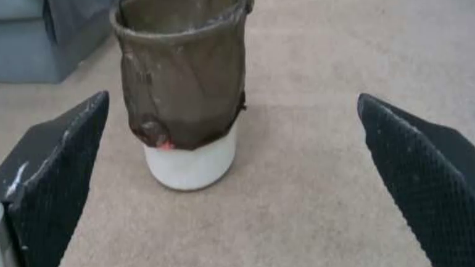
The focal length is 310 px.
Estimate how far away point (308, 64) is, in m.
0.89
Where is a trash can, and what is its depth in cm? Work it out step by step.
Pixel: (185, 115)
Endpoints: (123, 91), (244, 79)
Size in the image = √((244 − 123)² + (91 − 79)²) = 122 px
Actual size ≈ 21.0 cm
Depth = focal length × actual size / size in the image = 310 × 21.0 / 122 = 53.4 cm
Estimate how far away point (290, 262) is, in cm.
44.3
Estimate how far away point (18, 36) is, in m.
0.89
